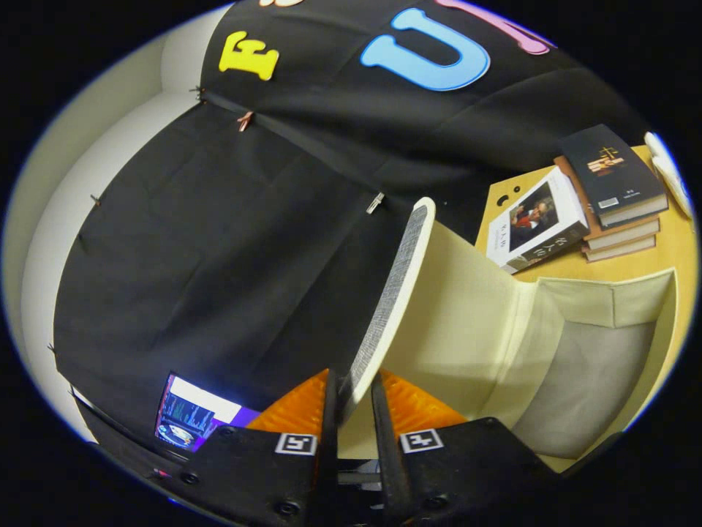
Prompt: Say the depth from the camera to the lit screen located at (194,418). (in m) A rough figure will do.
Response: Roughly 0.52 m.

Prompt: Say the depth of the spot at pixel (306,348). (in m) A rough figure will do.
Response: Roughly 0.79 m.

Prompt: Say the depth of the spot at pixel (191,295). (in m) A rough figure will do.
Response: Roughly 0.72 m.

